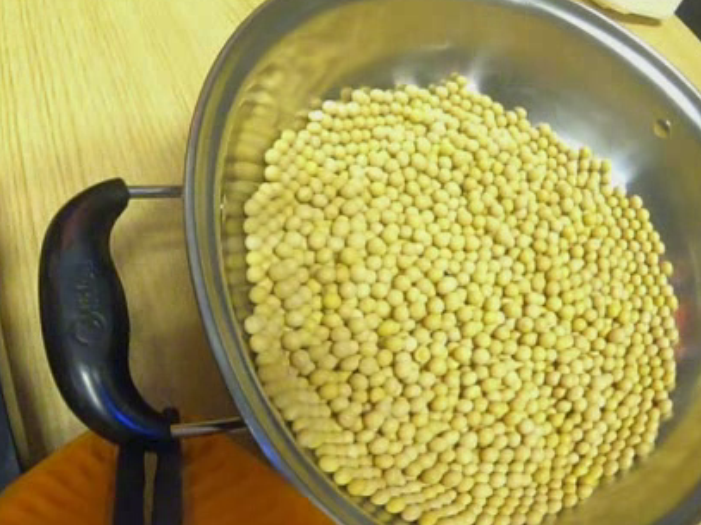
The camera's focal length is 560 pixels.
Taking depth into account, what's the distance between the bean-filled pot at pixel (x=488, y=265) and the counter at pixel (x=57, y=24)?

9.4in

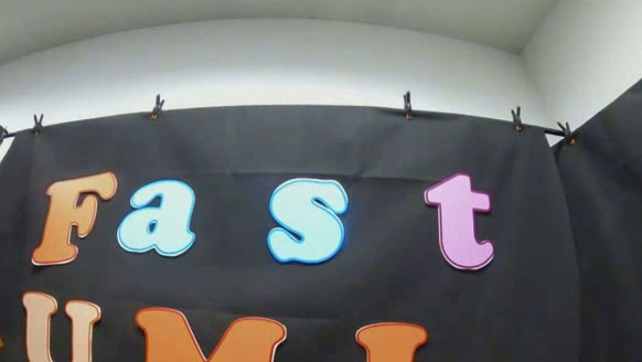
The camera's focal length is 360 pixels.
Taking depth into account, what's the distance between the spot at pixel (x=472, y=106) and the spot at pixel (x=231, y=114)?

50.1in

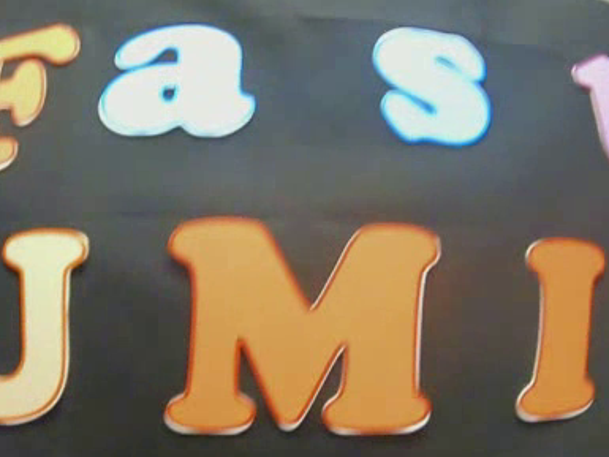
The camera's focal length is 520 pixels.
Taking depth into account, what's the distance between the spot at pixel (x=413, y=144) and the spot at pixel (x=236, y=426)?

16.2in

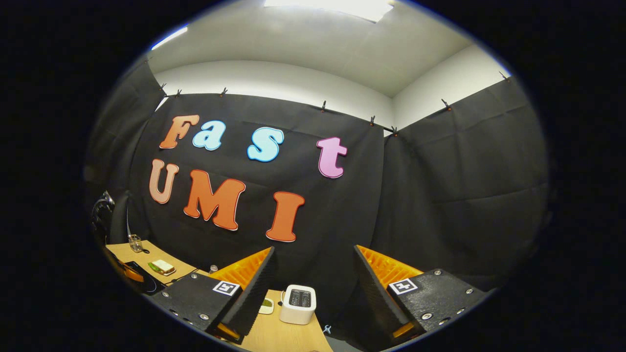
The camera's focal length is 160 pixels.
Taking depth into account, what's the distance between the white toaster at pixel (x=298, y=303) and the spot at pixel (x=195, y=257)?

26.3in

